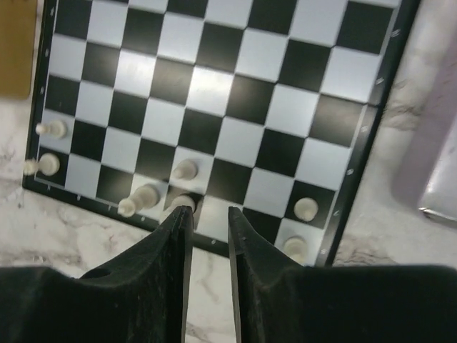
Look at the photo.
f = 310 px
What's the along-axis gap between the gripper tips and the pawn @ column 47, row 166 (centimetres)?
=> approx. 9.5 cm
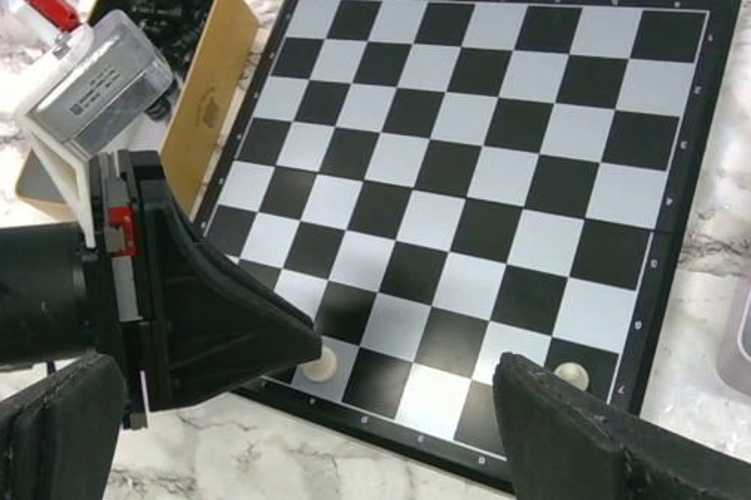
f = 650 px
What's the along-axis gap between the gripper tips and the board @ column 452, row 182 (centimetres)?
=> approx. 19.6 cm
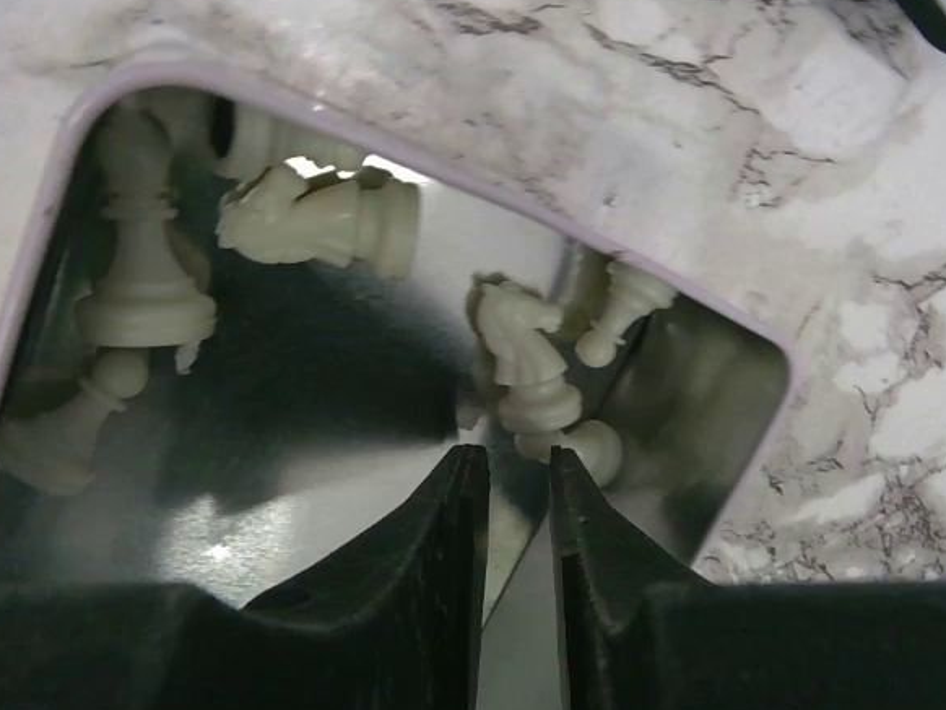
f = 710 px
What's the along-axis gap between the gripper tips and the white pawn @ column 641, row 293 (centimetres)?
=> approx. 2.5 cm
